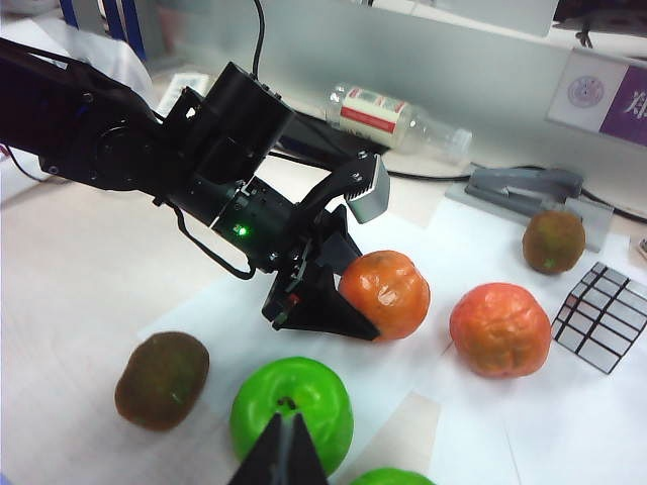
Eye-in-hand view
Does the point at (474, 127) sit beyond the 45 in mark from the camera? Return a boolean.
false
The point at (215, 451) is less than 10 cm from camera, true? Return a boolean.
false
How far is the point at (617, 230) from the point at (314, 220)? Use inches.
15.0
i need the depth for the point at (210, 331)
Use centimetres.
40.6
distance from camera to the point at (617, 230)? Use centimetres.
53.7
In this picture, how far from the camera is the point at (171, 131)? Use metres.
0.316
